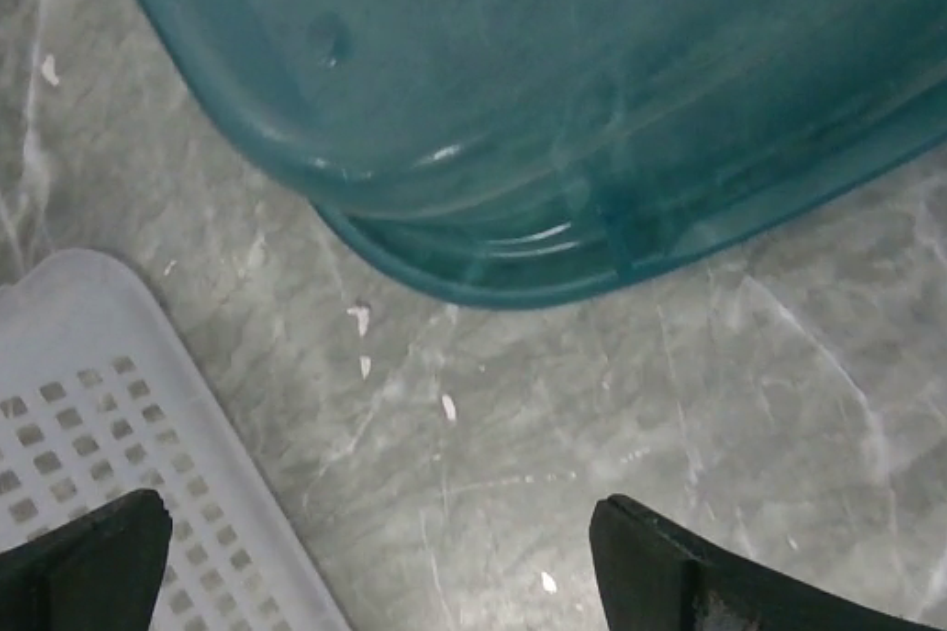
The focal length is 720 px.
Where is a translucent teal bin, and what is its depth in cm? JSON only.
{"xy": [516, 145], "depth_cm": 20.0}
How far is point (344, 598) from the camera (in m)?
0.28
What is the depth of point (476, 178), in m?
0.21
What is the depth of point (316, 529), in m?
0.27
